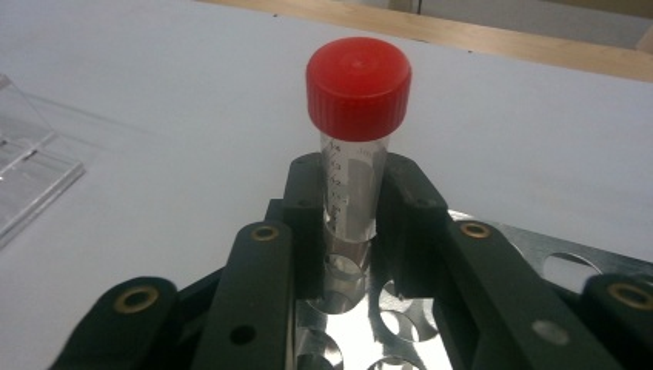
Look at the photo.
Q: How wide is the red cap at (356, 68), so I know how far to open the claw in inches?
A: 0.7 inches.
